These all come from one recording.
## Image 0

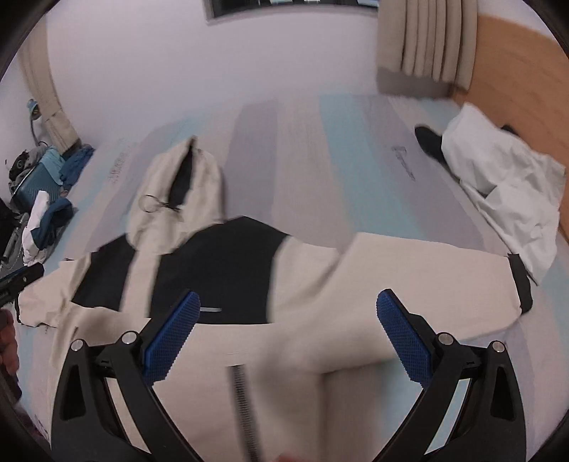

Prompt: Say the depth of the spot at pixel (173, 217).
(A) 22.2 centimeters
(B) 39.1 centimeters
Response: B

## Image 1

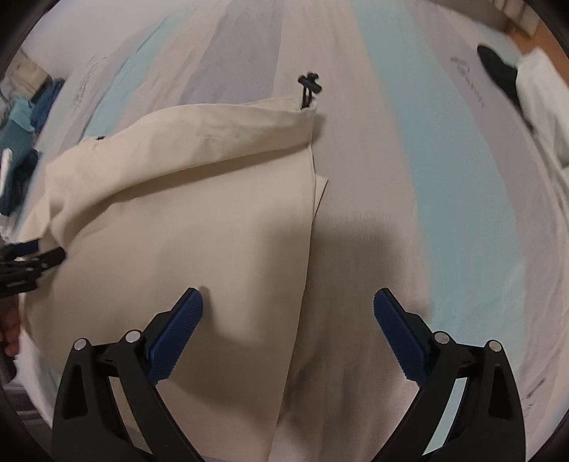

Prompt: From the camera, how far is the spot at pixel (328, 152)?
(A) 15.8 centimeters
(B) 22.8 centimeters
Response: A

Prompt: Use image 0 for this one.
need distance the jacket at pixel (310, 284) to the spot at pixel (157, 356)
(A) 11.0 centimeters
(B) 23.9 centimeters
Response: B

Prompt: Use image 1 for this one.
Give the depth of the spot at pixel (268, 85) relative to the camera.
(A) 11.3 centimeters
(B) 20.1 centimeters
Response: B

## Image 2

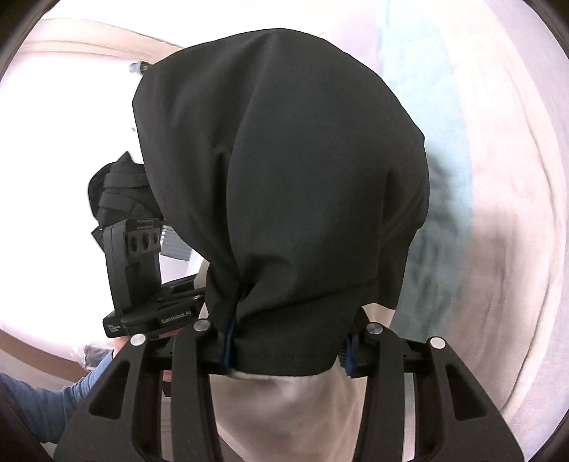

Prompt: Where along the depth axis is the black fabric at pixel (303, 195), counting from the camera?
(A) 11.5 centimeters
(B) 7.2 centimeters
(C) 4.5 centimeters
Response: B

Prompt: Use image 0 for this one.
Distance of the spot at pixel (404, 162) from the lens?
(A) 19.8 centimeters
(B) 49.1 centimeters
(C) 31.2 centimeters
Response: B

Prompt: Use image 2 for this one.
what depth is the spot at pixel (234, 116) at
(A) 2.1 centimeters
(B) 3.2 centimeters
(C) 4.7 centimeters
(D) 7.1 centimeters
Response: D

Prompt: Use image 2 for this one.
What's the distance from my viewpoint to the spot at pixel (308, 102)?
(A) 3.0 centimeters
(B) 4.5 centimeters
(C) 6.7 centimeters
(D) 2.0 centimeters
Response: C

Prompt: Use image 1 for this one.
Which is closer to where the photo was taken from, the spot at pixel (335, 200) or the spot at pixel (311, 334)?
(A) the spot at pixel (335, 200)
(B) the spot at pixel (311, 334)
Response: B

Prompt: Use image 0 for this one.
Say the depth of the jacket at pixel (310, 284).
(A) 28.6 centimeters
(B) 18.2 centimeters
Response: A

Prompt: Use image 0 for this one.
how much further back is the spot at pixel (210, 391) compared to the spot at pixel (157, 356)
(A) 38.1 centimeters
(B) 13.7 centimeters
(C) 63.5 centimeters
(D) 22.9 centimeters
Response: B

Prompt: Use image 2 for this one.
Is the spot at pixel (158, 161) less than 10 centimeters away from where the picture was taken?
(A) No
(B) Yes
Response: B

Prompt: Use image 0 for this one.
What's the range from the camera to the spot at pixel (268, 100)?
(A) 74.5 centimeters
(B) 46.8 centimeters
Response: A

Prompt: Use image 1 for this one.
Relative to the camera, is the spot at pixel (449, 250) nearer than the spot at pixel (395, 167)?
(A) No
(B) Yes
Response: B

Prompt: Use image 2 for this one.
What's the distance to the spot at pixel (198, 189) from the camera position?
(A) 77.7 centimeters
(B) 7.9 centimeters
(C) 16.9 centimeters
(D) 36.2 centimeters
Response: B

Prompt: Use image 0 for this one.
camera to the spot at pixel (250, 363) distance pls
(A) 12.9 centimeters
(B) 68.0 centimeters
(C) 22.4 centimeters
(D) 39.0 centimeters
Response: C

